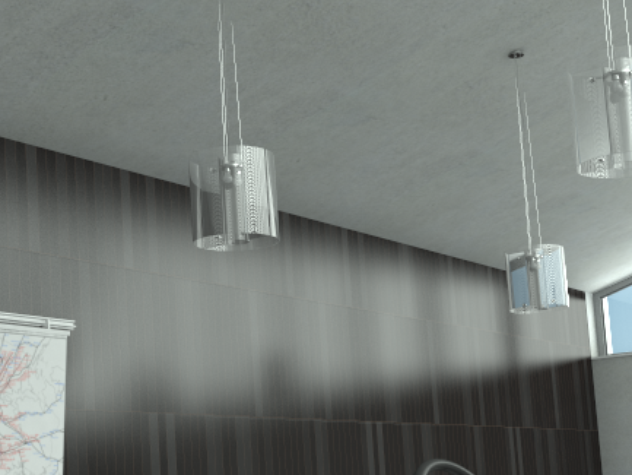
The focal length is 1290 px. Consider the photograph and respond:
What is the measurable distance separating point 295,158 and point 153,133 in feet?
3.99

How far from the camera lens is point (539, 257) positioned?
7.64 metres

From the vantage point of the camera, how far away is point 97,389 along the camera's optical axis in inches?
293

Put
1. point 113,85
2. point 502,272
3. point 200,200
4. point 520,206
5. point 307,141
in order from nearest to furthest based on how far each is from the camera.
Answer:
point 200,200
point 113,85
point 307,141
point 520,206
point 502,272

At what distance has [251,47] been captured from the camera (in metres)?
7.17

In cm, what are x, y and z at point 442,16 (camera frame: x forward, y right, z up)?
(749, 72, 124)

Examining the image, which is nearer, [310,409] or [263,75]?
[263,75]

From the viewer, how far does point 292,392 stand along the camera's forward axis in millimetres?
9042

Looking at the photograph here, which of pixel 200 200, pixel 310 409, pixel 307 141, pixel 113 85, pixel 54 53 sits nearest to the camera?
pixel 200 200

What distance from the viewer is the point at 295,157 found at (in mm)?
8592

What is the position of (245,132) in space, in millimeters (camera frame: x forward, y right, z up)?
(8057, -430, 640)

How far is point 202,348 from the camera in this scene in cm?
830

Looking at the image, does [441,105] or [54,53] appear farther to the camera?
[441,105]

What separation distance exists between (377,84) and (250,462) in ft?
8.52

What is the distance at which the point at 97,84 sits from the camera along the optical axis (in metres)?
7.03

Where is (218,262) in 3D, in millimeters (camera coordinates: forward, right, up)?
(8615, -648, -168)

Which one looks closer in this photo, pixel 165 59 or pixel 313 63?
pixel 165 59

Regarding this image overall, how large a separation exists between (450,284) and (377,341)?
144 cm

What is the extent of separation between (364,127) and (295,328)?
1599mm

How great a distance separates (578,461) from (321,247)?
471cm

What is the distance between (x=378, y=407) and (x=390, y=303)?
35.5 inches

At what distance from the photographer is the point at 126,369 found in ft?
25.2

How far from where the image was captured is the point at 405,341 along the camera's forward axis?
10472mm
